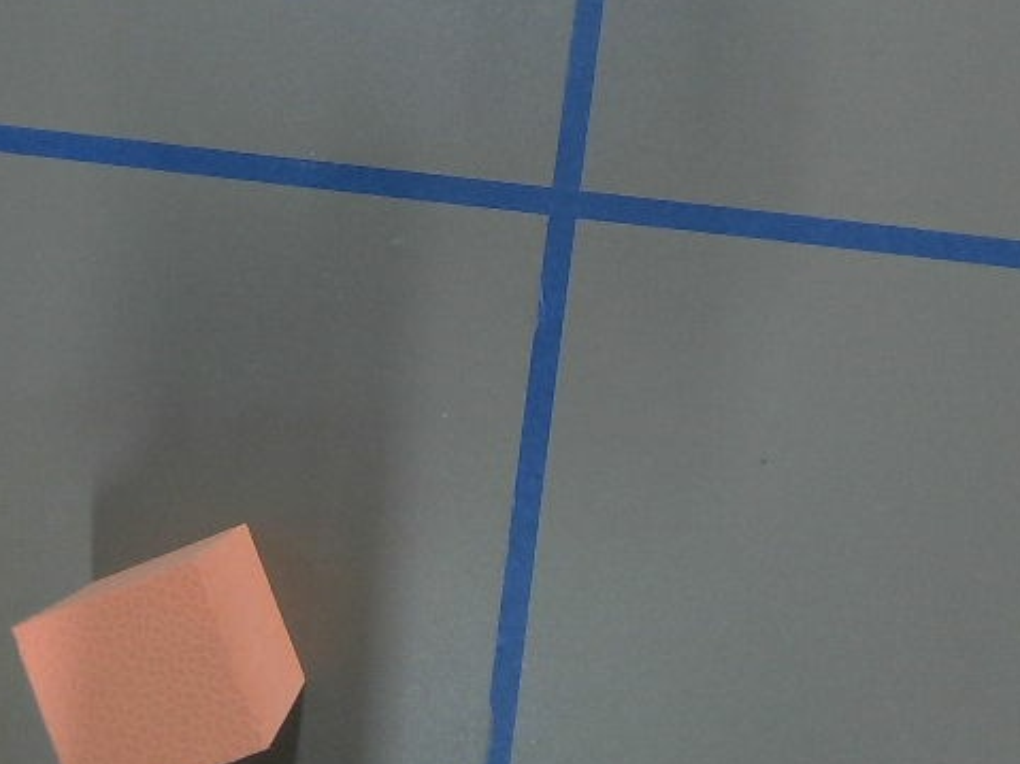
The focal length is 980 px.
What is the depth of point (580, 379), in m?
0.35
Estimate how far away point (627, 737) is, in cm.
35.0
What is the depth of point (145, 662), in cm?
28.8
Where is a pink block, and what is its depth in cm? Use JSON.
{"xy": [162, 671], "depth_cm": 28.7}
